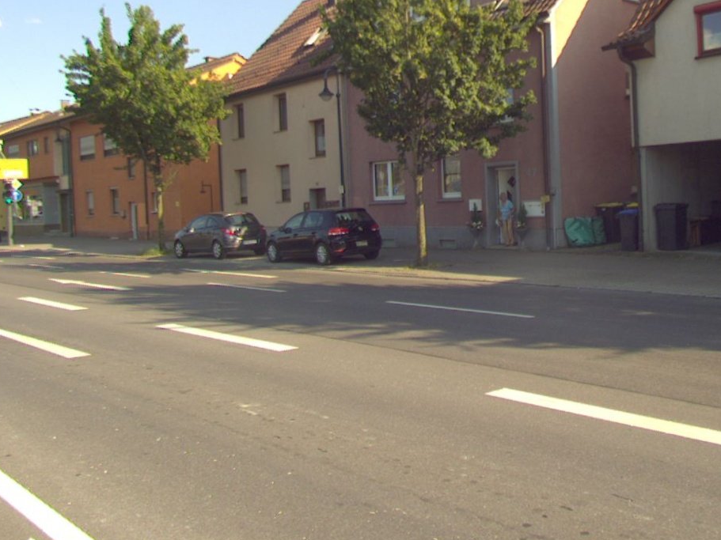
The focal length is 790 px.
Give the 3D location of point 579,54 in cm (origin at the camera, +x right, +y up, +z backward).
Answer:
(582, 556, -2009)

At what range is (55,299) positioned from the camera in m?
15.9

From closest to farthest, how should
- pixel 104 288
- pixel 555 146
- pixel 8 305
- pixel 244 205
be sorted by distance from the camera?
pixel 8 305 → pixel 104 288 → pixel 555 146 → pixel 244 205

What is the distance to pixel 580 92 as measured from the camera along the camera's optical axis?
66.1ft

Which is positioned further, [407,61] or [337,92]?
[337,92]

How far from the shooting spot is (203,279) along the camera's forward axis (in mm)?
19729

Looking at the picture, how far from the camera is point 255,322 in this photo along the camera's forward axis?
1113 centimetres

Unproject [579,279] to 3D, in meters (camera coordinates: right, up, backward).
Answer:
(4.25, -0.18, -14.99)

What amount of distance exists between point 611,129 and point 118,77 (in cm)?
1682

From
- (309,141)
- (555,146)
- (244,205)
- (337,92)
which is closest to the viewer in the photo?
(555,146)

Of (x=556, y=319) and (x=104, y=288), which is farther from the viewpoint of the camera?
(x=104, y=288)

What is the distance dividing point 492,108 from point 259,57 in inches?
739

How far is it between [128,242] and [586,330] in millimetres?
37236

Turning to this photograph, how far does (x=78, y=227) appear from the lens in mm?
48627

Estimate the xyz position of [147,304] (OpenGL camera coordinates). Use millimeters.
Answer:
(-3593, -551, -14195)

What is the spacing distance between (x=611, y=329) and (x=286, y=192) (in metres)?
23.0

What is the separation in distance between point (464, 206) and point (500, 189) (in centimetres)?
126

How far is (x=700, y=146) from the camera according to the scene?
61.6 ft

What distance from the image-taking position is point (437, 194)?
923 inches

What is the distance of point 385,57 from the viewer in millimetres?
18991

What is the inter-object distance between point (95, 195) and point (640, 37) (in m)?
36.4

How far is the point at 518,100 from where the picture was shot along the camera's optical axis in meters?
17.4

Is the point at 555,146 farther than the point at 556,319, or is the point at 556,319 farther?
the point at 555,146
